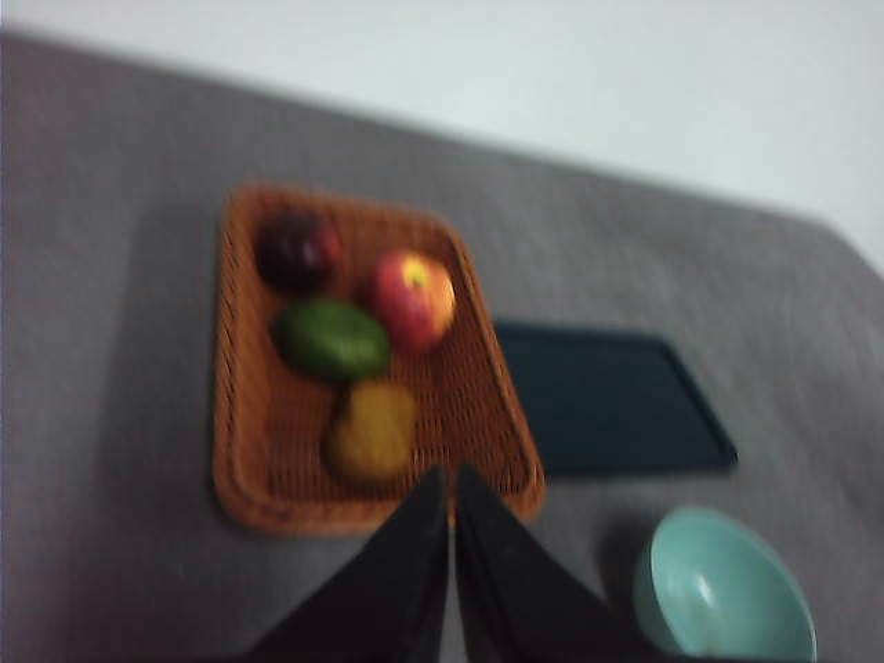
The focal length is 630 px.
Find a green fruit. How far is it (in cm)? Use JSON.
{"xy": [332, 339], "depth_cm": 41.8}
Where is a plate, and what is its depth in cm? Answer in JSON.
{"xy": [615, 399], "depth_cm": 57.3}
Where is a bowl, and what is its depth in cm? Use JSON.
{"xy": [720, 589], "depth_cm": 45.1}
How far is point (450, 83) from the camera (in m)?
0.767
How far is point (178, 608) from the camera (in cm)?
32.9
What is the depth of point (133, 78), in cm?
63.7
